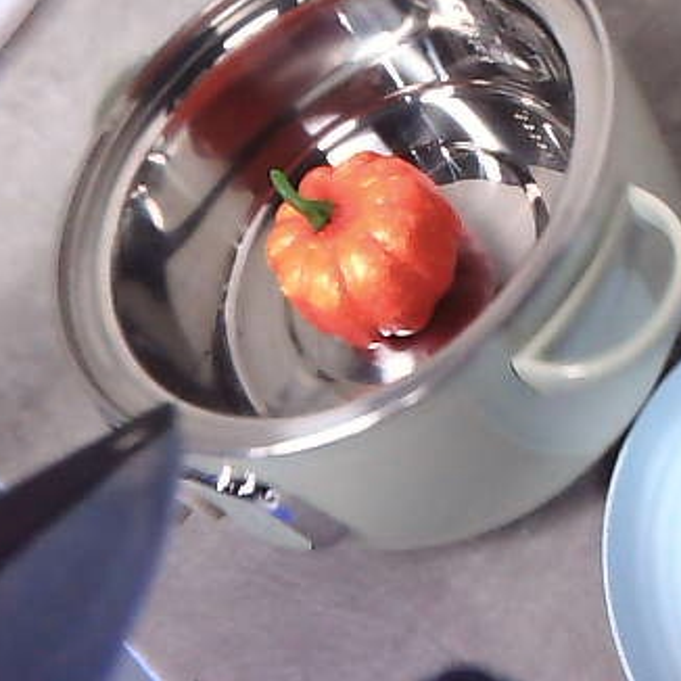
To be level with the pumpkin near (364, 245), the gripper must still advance 225 mm.
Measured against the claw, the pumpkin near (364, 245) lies left.
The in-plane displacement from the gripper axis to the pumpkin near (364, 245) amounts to 33 mm to the left and 60 mm down.
